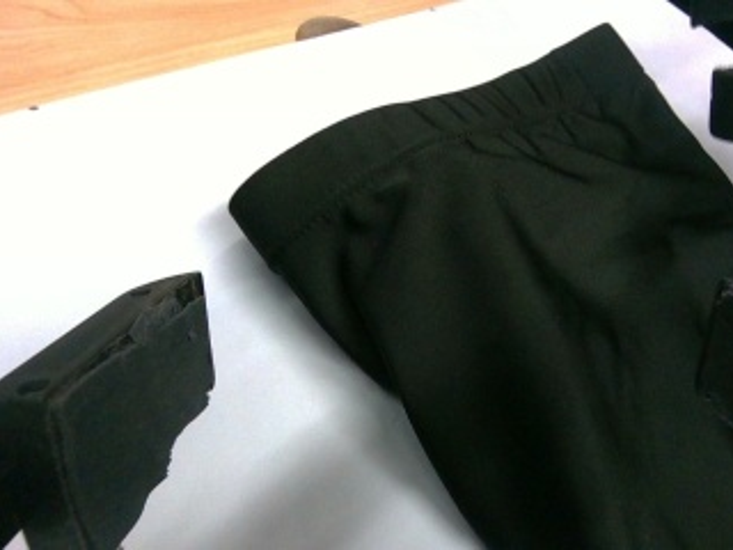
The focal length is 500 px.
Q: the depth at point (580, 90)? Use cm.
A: 19.5 centimeters
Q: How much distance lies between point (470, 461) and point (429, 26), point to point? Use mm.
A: 233 millimeters
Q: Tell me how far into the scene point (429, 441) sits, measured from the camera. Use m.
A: 0.135 meters
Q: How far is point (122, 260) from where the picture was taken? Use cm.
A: 16.1 centimeters
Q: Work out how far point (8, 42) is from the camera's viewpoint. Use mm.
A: 228 millimeters
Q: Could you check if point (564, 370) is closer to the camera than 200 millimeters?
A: yes
